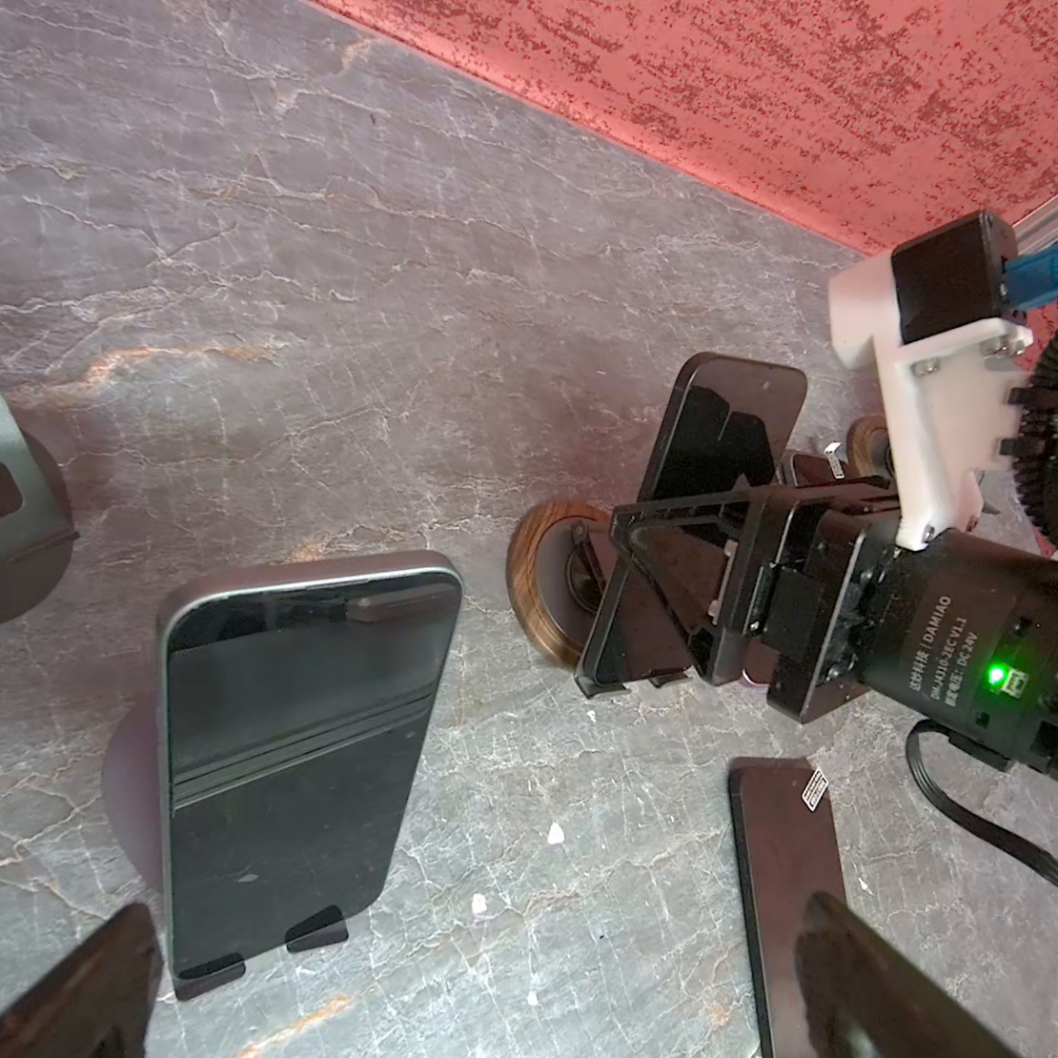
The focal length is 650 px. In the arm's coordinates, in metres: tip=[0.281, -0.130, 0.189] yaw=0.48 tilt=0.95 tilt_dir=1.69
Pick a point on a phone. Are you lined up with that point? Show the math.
Phone: at (304, 653)
Where the gripper would land, going straight down: (288, 899)
Offset right in the picture ≈ -0.018 m (measured in the arm's xy plane; from this camera angle, the point appears right of the landing spot)
Offset up in the picture ≈ 0.052 m
Picture right, in the arm's axes = (cos(yaw), sin(yaw)) = (cos(0.48), sin(0.48)) = (0.887, 0.462)
Picture up, in the arm's axes = (-sin(yaw), cos(yaw)) = (-0.462, 0.887)
Move = offset right × picture right + offset up × picture up = -0.018 × (0.887, 0.462) + 0.052 × (-0.462, 0.887) = (-0.040, 0.038) m
New position = tip + move = (0.281, -0.130) + (-0.040, 0.038) = (0.241, -0.092) m
Distance to move = √((-0.040)² + 0.038²) = 0.055 m
Lined up (within 0.02 m)? 0.055 ≥ 0.02, so no
